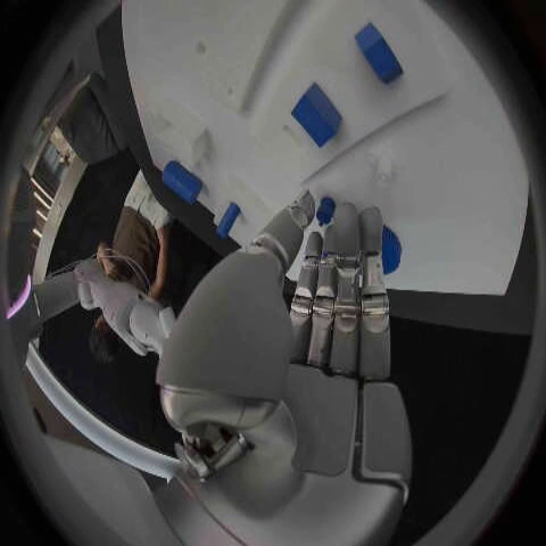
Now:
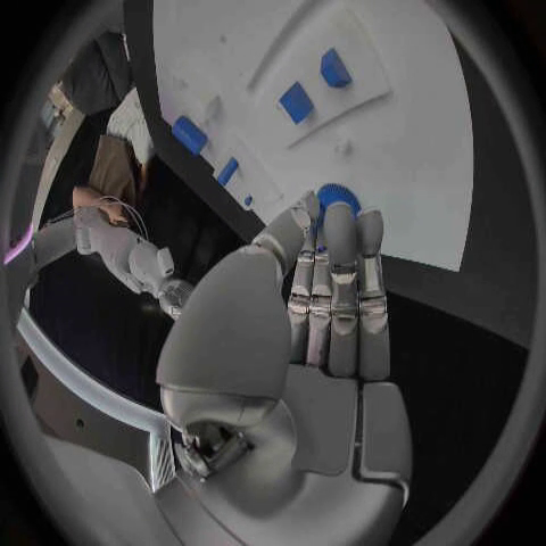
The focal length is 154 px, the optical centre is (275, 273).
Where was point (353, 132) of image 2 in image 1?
[397, 151]
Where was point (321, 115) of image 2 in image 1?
[353, 130]
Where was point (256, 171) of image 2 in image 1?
[262, 215]
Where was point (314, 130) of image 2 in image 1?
[342, 153]
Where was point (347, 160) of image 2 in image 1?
[386, 192]
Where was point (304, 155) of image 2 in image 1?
[325, 189]
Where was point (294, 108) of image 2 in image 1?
[313, 122]
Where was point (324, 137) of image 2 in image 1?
[355, 162]
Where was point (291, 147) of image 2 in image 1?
[307, 181]
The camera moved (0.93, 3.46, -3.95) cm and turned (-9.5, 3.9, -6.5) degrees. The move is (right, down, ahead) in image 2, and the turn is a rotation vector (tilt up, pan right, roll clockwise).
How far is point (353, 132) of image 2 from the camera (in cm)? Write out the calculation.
Match in image 1: (397, 151)
Lens distortion: too large to triangulate
Depth by eye ≈ 9.6 cm
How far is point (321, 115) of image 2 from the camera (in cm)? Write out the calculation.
Match in image 1: (353, 130)
Lens distortion: too large to triangulate
Depth by eye ≈ 9.5 cm
